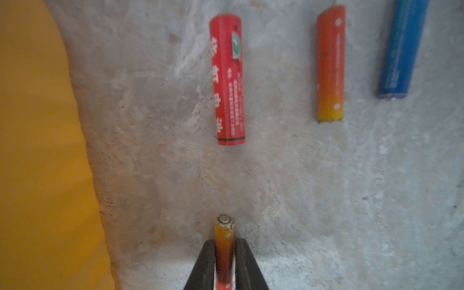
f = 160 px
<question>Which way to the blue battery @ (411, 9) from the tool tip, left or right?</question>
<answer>From what I can see, right.</answer>
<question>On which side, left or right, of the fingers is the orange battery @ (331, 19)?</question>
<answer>My answer: right.</answer>
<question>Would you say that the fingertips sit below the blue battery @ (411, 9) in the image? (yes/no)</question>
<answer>Yes.</answer>
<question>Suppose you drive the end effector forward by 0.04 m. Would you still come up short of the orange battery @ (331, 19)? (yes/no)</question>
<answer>no</answer>
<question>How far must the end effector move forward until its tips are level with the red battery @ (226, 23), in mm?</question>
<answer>17 mm ahead.</answer>
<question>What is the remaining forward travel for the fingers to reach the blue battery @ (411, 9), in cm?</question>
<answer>Around 2.6 cm to go.</answer>
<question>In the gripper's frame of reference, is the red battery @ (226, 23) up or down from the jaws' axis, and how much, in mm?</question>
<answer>The gripper should go 102 mm up.</answer>
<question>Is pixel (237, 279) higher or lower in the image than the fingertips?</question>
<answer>Pixel (237, 279) is lower in the image.</answer>
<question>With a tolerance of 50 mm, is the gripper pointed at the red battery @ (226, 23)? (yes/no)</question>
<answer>no</answer>
